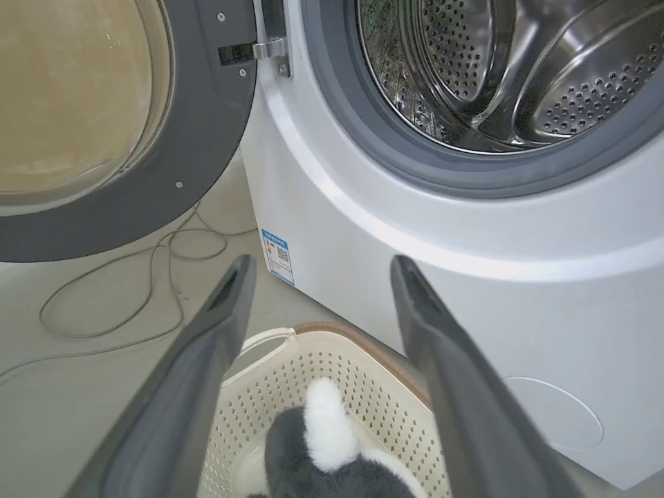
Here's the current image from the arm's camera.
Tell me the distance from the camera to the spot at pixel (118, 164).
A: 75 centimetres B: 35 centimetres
B: 35 centimetres

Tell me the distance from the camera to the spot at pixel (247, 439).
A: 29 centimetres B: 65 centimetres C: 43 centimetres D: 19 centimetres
C: 43 centimetres

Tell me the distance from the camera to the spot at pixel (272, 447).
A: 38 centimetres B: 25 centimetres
A: 38 centimetres

